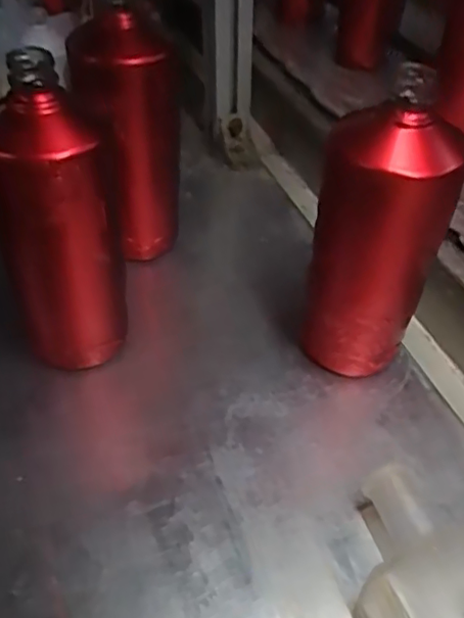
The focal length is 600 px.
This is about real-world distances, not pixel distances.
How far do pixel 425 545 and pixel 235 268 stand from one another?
324 mm

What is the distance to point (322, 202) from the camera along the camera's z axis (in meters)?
0.41

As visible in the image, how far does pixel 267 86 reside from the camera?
0.75 meters

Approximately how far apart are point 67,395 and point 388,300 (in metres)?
0.24

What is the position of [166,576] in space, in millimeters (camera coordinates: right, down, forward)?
(-39, 158, 345)

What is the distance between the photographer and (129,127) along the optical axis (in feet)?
1.57

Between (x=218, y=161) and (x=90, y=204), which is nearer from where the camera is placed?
(x=90, y=204)

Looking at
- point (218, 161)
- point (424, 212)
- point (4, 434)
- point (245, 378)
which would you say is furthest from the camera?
point (218, 161)

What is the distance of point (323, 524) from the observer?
1.222 feet

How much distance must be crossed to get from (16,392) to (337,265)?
9.71 inches

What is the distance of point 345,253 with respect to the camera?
39.1cm

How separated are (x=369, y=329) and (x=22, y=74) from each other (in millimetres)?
268

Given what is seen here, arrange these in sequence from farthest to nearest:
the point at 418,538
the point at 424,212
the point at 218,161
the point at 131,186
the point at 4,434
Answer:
the point at 218,161 → the point at 131,186 → the point at 4,434 → the point at 424,212 → the point at 418,538

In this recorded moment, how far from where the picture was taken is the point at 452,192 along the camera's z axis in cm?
36.1

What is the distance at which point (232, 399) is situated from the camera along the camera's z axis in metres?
0.44

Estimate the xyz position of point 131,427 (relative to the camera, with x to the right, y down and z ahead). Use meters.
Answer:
(-0.071, 0.083, 0.416)

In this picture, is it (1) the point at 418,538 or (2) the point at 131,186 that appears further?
(2) the point at 131,186

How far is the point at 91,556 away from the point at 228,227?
37.4 centimetres

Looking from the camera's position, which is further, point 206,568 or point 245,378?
point 245,378

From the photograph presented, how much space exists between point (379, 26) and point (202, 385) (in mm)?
650

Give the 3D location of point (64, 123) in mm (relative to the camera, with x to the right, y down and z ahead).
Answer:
(-94, -104, 344)

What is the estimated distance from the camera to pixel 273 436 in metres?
0.42

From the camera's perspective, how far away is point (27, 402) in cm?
42.9
